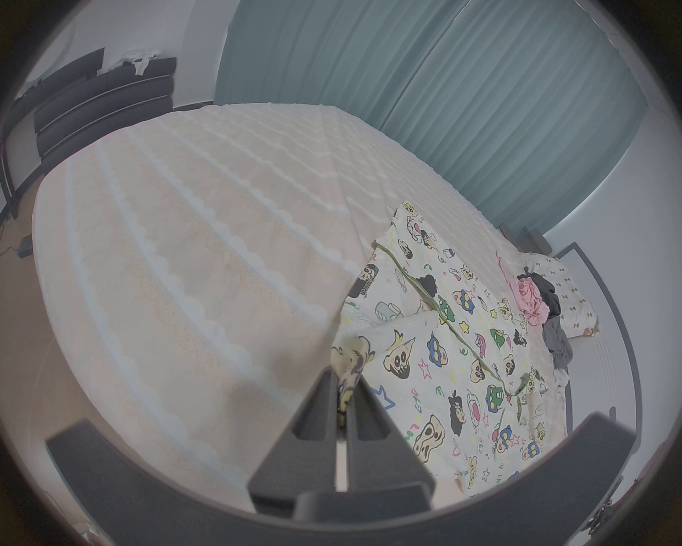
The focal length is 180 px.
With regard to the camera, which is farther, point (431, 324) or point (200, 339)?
point (431, 324)

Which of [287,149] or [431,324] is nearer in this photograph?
[431,324]

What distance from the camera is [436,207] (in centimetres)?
55.7

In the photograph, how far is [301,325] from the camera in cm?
16.6

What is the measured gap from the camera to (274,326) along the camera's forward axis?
0.509ft

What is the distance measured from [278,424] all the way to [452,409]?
207 millimetres

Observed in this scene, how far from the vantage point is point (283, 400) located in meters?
0.124

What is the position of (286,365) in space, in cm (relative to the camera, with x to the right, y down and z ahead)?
(-4.5, 7.7, 14.1)

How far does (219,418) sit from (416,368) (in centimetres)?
18.6

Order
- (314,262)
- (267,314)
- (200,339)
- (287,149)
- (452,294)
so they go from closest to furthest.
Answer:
(200,339) → (267,314) → (314,262) → (452,294) → (287,149)

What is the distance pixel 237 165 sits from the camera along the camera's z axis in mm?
252

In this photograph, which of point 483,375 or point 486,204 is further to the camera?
point 486,204

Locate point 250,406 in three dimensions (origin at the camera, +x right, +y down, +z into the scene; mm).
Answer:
(-68, 101, 112)

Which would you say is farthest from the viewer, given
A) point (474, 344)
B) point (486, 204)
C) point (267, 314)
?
point (486, 204)

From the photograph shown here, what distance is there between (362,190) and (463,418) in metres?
0.427

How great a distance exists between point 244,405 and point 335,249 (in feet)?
0.624

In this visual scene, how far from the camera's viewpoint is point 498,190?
1.076 metres

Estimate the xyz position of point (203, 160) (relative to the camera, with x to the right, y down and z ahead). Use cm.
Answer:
(-22.4, -18.4, 22.7)

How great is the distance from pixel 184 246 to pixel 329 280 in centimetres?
16.0

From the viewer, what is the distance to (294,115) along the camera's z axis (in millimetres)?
522

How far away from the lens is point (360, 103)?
39.44 inches

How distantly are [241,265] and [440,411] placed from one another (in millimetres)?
271

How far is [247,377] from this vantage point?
12.3 cm
